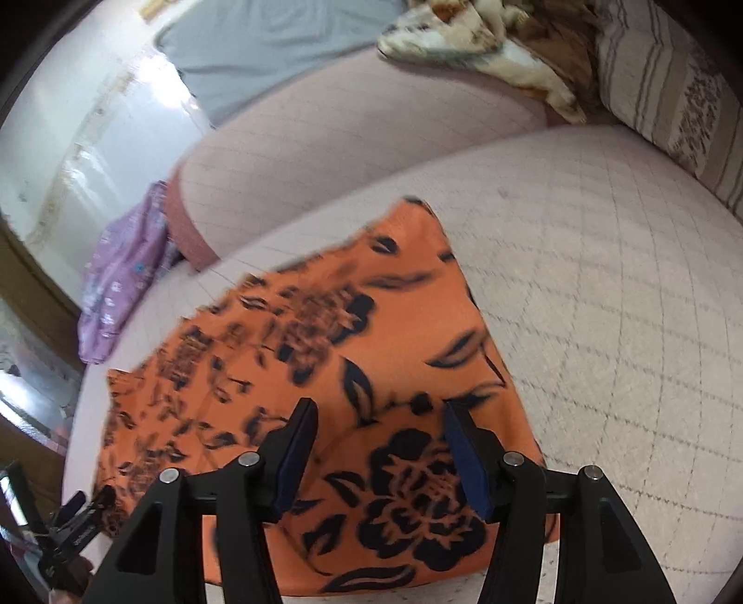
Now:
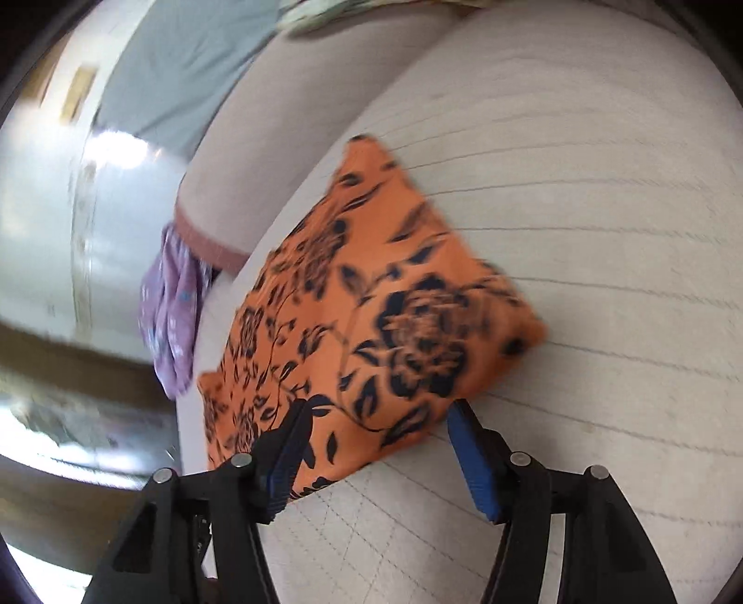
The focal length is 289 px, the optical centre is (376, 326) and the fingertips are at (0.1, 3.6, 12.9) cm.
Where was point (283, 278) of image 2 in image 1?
[253, 319]
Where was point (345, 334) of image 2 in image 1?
[322, 452]
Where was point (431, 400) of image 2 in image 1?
[414, 568]
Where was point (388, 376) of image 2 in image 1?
[364, 522]
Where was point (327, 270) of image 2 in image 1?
[323, 354]
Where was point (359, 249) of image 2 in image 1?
[379, 352]
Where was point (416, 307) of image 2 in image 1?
[437, 461]
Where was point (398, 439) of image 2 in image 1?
[349, 591]
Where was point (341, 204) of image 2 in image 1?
[363, 271]
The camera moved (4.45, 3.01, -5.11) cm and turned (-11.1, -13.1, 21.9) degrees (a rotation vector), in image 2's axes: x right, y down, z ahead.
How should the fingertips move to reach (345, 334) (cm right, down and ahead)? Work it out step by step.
Match in image 1: (322, 452)
Lens distortion: small
Corrected for the turn = (322, 452) rotated by (11.1, 13.1, -21.9) degrees = (426, 389)
Parallax in x = 426 - 345 = 81 px
Pixels from centre = 426 - 376 = 50 px
Depth = (focal length * move right - pixels from centre * move ahead) / parallax = (289 * 4.45 - 50 * (-5.11)) / 81 = (1286.05 - (-255.5)) / 81 = 1541.55 / 81 = 19.0 cm
Right of the camera = (x - centre x) * depth / focal length = (345 - 376) * 19.0 / 289 = -2.0 cm
Down from the camera = (y - centre y) * depth / focal length = (334 - 326) * 19.0 / 289 = 0.5 cm
From the fingertips = (right, down, depth) - fingertips = (-2.0, 0.5, 19.0) - (0.1, 3.6, 12.9) = (-2.1, -3.1, 6.1) cm
Would the fingertips close on that exact spot? no
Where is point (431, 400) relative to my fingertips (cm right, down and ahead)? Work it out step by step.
Match in image 1: (414, 568)
Lens distortion: too large to triangulate
Depth: about 15.3 cm
Right of the camera: about 3.0 cm
Down from the camera: about 4.1 cm
From the fingertips = (right, down, depth) - fingertips = (3.0, 4.1, 15.3) - (0.1, 3.6, 12.9) = (2.9, 0.5, 2.4) cm
Would the fingertips close on that exact spot? no
